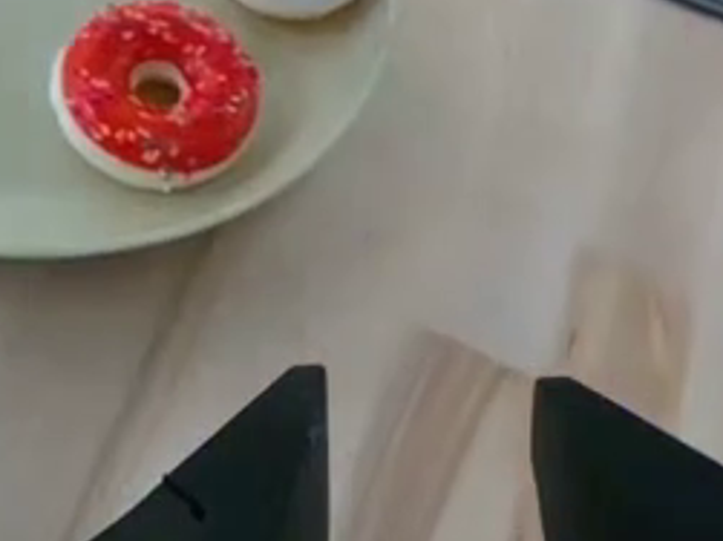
Query: From where this photo was taken, how far away is the spot at <715, 343>? Tell me briefly.
Result: The spot at <715, 343> is at a depth of 0.281 metres.
Query: Taking 0.44 metres as the threshold, is the desk @ <640, 271> beyond it from the camera? True or false?
Result: False.
Query: Need to know if the spot at <24, 159> is further from the camera than the spot at <695, 260>. True or false?
Result: False.
